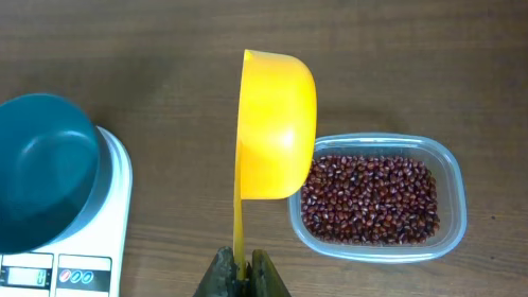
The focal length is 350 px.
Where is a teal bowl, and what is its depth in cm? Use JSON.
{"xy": [30, 180], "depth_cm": 41.5}
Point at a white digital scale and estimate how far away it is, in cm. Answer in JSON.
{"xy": [63, 277], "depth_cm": 39.7}
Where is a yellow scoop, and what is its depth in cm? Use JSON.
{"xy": [277, 101], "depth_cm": 11.4}
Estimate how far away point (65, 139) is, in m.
0.424
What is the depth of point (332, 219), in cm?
35.3
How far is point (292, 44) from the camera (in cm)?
47.2
